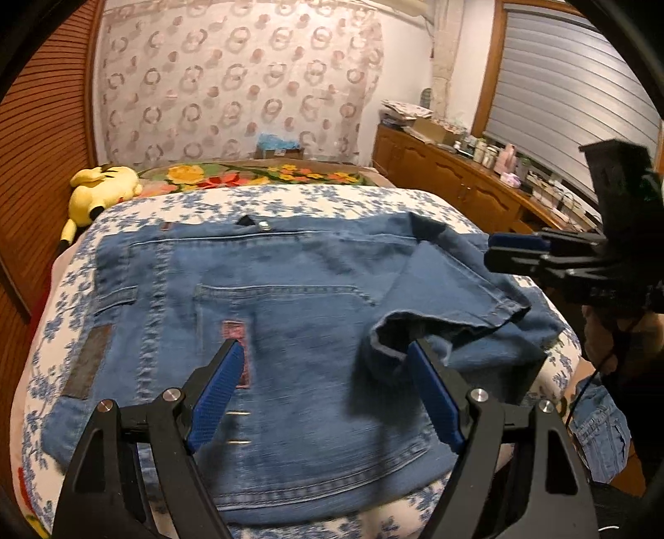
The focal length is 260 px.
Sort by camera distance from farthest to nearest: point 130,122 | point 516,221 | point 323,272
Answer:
point 130,122 → point 516,221 → point 323,272

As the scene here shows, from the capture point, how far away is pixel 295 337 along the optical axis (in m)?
0.17

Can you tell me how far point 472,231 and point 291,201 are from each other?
331 mm

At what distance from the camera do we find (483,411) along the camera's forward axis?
59 mm

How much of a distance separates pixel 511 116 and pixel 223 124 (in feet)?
7.13

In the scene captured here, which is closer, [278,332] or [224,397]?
[224,397]

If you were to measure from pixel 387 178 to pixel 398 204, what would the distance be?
6.015ft

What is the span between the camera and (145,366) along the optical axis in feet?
0.40

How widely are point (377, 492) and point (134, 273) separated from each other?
8.95 inches

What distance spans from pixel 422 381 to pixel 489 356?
9.1 centimetres

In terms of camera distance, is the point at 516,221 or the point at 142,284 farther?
the point at 516,221

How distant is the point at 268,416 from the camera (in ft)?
0.41

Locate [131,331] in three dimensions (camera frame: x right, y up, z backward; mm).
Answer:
(-139, -42, -134)

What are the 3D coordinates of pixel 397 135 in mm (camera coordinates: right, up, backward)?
(544, 1115, -1885)

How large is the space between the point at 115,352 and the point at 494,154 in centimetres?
198.5

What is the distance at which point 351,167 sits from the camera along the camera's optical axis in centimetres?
150.9

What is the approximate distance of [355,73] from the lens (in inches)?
64.91

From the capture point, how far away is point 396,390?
0.15 metres

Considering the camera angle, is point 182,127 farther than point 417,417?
Yes

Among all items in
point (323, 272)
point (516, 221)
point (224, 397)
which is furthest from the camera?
point (516, 221)

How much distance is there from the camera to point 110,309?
145mm

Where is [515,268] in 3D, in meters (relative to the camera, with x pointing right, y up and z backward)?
(0.126, 0.002, -0.144)

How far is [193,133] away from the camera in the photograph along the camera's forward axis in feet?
5.08
